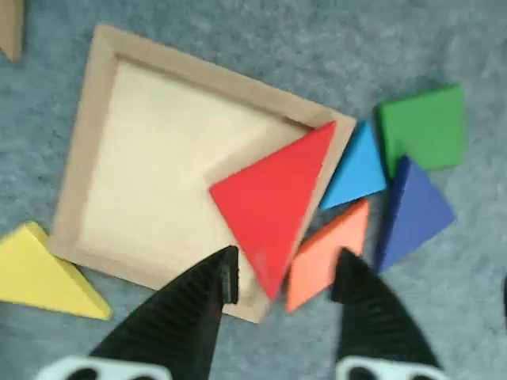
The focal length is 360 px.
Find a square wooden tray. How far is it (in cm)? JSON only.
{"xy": [169, 122], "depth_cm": 17.0}
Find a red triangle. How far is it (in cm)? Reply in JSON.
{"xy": [263, 201], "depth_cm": 17.4}
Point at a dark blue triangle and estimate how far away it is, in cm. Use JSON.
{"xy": [420, 211], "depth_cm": 17.1}
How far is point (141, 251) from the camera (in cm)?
19.2
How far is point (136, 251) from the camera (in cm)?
19.2
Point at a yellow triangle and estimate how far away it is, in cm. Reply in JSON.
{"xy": [37, 279], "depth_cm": 19.1}
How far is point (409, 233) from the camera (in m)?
0.177
